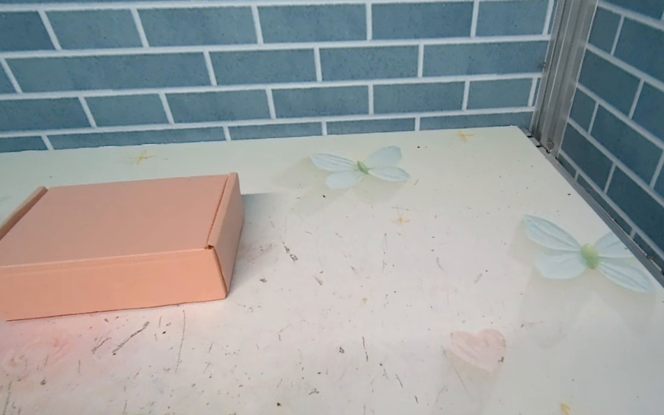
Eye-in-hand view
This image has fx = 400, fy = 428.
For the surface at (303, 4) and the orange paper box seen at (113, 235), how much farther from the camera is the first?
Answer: 19.2cm
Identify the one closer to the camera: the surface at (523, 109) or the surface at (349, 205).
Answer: The surface at (349, 205)
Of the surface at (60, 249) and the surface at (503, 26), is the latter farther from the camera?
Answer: Yep
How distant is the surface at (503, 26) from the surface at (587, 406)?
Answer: 44.0cm
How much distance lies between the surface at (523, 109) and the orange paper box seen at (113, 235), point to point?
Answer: 50.6cm
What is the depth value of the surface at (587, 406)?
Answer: 20.1cm
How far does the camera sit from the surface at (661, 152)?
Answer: 35.6cm
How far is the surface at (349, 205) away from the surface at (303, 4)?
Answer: 23.6cm
